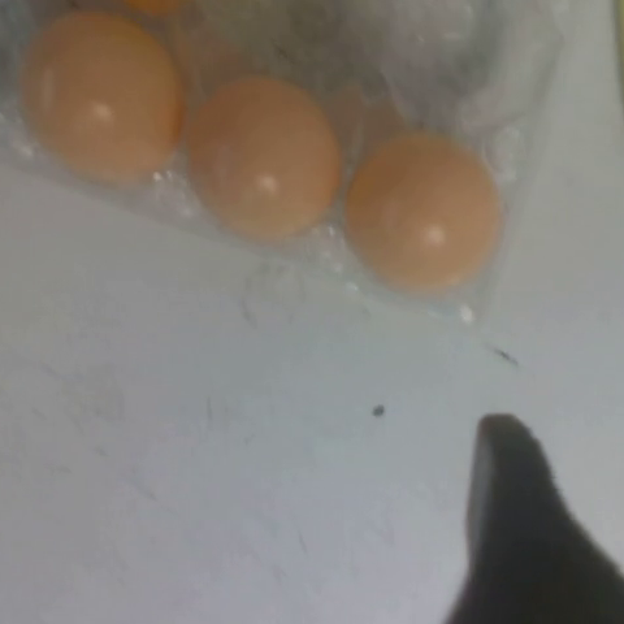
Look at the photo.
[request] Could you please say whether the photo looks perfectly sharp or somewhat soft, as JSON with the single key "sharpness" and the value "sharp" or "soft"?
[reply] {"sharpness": "soft"}
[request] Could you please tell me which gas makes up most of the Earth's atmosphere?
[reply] Nitrogen
[request] Could you tell me the width of the corner egg near 424,209? Give it in mm.
[reply] approx. 46 mm
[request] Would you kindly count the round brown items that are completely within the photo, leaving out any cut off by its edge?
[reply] There are three round brown items completely within the photo.
[request] Tell me the distance from the viewpoint to the corner egg near 424,209. Give it in mm.
[reply] approx. 209 mm
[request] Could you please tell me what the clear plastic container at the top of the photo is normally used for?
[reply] Holding and protecting eggs
